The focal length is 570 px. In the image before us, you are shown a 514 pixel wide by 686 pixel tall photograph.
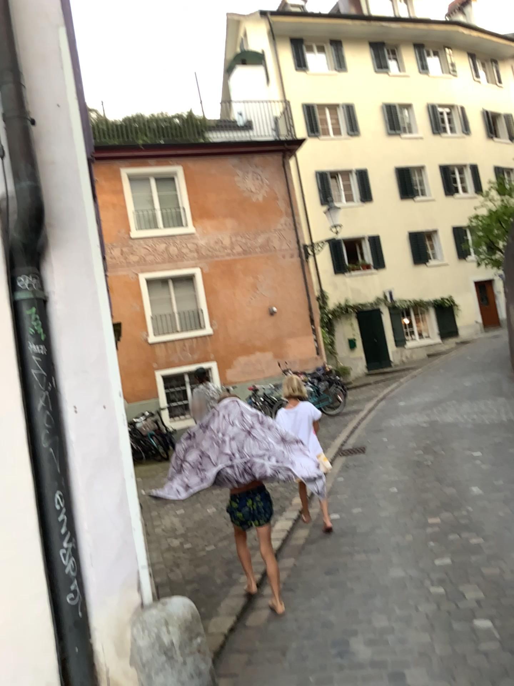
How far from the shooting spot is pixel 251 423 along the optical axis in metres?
3.36

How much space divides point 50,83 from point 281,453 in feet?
7.13

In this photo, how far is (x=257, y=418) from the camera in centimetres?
342

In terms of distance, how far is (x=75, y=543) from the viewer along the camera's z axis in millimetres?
2219

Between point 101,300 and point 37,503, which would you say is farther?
point 101,300

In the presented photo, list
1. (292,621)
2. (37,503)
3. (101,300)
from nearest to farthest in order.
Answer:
(37,503) → (101,300) → (292,621)

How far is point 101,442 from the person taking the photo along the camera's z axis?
7.62 feet

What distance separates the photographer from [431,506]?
4.63 metres

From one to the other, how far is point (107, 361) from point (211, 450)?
1.09 meters

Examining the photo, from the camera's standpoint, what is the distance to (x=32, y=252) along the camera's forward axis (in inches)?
88.3

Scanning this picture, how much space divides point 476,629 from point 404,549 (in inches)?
44.2

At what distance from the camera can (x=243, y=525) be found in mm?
3303

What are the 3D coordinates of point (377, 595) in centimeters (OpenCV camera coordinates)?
(69, 146, 327)

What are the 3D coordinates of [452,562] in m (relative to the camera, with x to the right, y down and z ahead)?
(1.21, 1.38, 3.54)

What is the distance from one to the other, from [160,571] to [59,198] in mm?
2910

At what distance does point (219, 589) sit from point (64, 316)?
87.5 inches

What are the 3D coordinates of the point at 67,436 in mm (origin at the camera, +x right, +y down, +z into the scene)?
(-760, 381, 2260)

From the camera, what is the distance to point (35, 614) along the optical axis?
208 centimetres

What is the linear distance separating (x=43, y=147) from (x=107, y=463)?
1.33m

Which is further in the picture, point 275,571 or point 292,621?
point 275,571

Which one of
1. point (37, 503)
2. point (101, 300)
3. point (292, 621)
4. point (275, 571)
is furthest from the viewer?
point (275, 571)

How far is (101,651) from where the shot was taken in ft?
7.19
